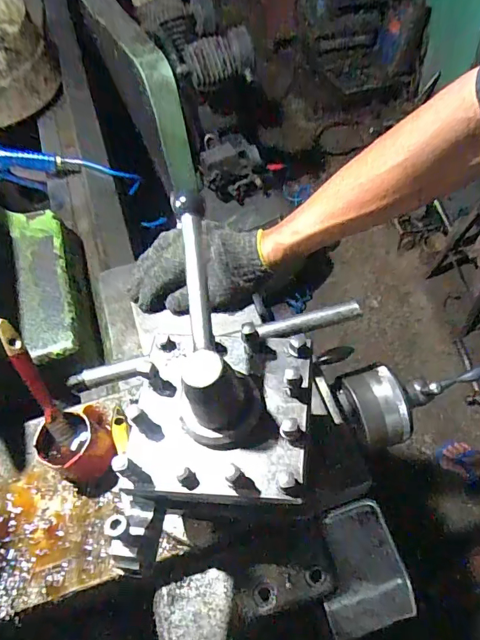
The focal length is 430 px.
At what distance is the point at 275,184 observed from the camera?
1320 mm

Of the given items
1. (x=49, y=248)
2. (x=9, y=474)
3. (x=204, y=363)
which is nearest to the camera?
(x=204, y=363)

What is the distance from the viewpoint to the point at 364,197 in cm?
39.7

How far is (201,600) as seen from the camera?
1.400ft

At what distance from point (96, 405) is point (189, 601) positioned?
9.96 inches

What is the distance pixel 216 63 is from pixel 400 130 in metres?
0.974

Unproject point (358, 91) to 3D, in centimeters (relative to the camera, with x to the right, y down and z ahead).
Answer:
(51.2, -91.6, 194.7)

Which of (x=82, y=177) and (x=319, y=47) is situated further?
(x=319, y=47)

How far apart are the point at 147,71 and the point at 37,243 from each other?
2.176ft

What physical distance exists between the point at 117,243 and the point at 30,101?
38.3cm

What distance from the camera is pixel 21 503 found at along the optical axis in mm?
478

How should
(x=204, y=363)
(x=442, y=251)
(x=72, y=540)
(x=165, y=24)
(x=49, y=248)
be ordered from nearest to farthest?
(x=204, y=363), (x=72, y=540), (x=49, y=248), (x=165, y=24), (x=442, y=251)

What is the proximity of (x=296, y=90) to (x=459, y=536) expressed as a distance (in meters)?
1.676

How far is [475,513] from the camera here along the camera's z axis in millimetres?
1114

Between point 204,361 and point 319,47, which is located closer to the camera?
point 204,361

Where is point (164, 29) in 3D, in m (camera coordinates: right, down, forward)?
(-0.190, -0.763, 1.355)

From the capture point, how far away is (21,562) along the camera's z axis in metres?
0.438

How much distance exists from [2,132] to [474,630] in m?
1.669

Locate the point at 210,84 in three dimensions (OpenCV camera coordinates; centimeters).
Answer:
(-6.4, -58.9, 126.3)

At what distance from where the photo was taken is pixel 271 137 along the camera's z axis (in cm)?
192.8

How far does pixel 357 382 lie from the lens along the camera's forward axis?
0.514 meters

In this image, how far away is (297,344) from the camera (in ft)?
1.143

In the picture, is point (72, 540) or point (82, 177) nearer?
point (72, 540)
